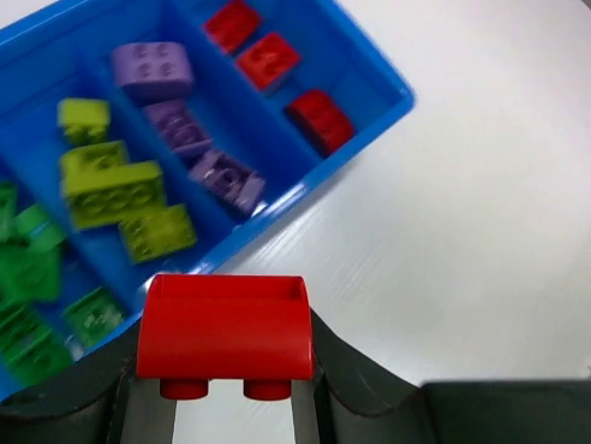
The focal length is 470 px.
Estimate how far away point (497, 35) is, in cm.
50.3
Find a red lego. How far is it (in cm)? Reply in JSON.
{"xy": [224, 326], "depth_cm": 9.4}
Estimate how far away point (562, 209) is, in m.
0.466
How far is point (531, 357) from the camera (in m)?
0.416
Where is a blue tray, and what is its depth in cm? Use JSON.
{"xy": [282, 208], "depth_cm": 30.0}
